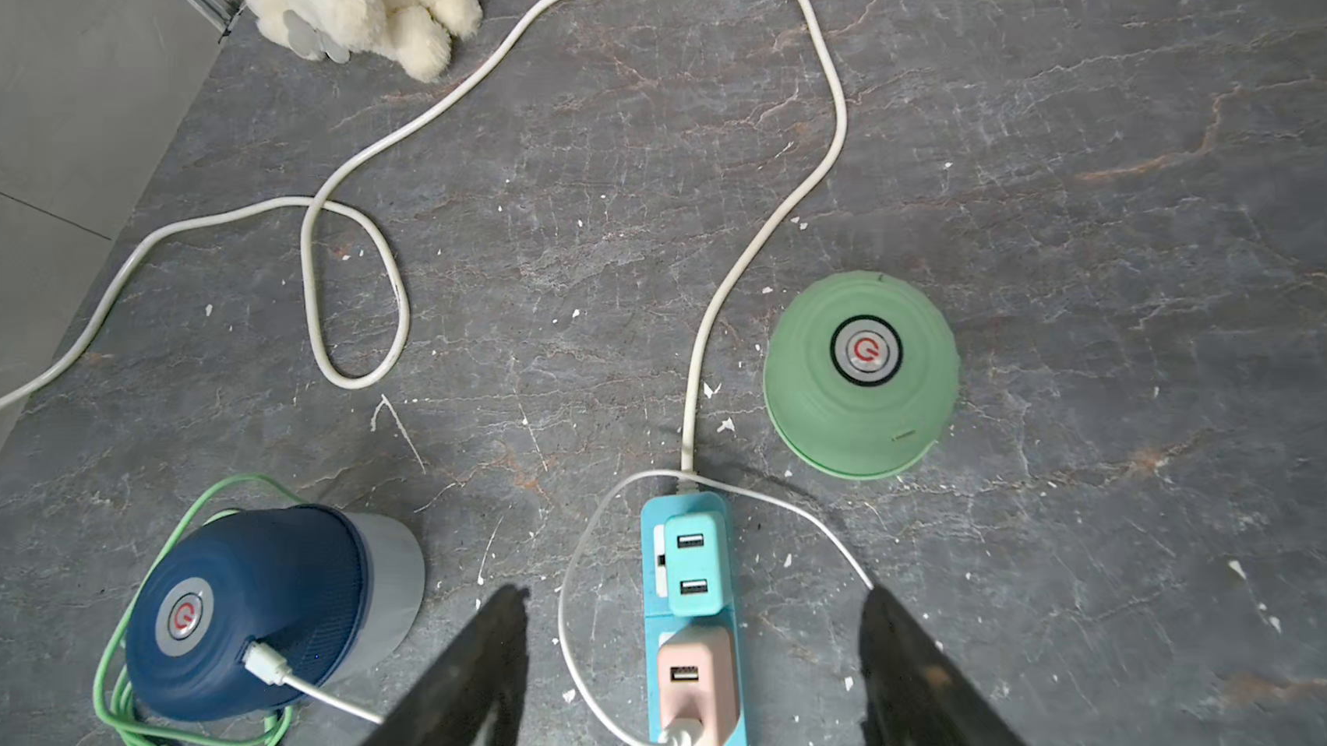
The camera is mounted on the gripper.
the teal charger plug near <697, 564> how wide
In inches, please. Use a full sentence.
To grasp the teal charger plug near <697, 564>, the gripper must open about 1.1 inches.
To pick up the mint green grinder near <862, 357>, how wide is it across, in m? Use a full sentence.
The true width of the mint green grinder near <862, 357> is 0.079 metres.
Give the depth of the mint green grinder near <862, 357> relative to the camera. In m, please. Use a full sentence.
The depth of the mint green grinder near <862, 357> is 0.218 metres.
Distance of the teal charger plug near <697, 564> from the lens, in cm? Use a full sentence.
From where the picture was taken, the teal charger plug near <697, 564> is about 23.7 centimetres away.
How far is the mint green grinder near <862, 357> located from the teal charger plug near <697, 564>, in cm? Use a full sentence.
A straight line from the mint green grinder near <862, 357> to the teal charger plug near <697, 564> would be 11.5 centimetres long.
